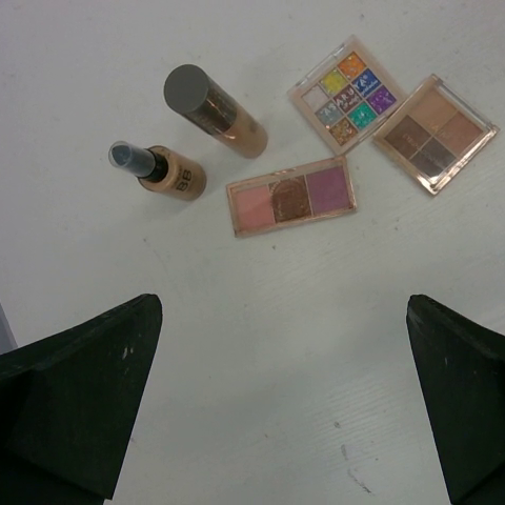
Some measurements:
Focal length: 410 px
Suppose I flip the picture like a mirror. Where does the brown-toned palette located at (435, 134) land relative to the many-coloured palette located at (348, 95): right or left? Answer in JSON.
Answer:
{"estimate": "left"}
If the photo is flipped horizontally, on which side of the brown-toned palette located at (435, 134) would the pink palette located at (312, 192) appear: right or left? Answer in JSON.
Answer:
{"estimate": "right"}
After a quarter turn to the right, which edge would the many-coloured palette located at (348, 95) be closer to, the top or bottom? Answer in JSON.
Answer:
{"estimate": "bottom"}
